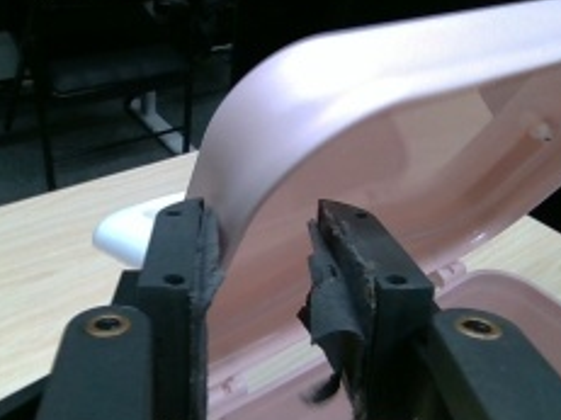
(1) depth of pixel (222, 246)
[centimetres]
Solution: 10
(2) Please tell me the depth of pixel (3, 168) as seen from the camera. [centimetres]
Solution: 158
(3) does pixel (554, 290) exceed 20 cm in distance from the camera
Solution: Yes
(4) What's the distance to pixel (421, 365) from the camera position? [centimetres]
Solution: 8
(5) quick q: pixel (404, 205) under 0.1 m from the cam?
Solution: No
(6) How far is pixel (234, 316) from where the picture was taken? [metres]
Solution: 0.20
